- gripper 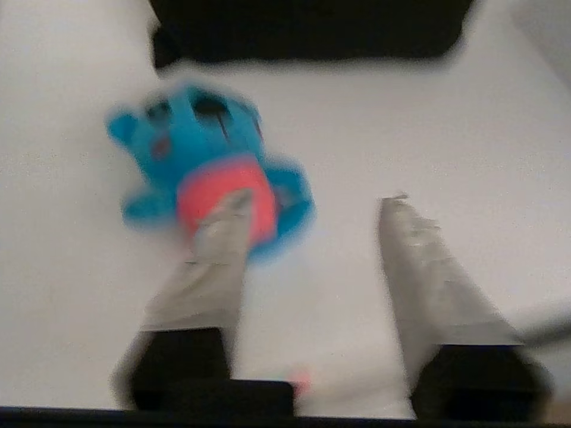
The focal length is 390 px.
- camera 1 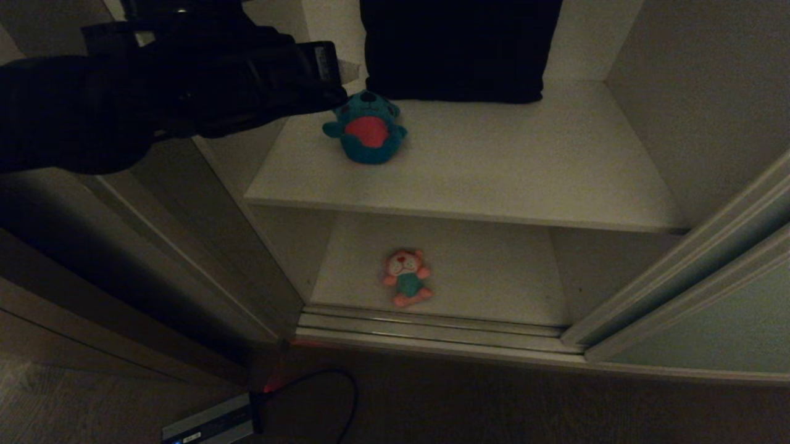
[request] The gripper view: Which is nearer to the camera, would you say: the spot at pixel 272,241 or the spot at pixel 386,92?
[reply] The spot at pixel 272,241
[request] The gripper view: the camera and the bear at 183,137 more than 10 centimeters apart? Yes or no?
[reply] Yes
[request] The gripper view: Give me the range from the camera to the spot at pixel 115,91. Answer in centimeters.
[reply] 44 centimeters
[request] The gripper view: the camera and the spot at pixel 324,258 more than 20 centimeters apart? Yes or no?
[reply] Yes
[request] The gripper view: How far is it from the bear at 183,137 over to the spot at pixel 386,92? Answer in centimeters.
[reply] 31 centimeters
